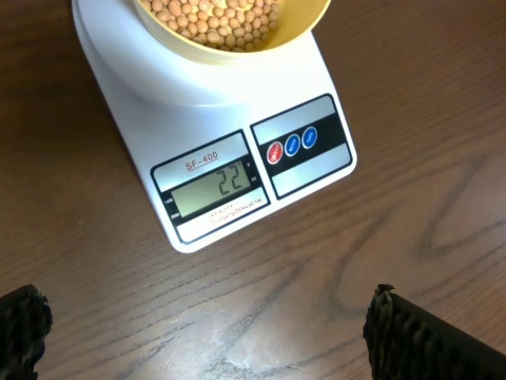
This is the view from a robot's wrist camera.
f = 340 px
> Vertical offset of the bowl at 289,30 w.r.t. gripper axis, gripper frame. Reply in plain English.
Just 6.9 cm up.
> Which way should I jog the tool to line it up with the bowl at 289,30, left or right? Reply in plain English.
From what I can see, right.
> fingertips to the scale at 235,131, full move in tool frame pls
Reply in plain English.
That's 1.6 cm to the right, 0.7 cm up and 15.2 cm forward.
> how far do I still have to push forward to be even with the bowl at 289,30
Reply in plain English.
Around 13.6 cm forward.
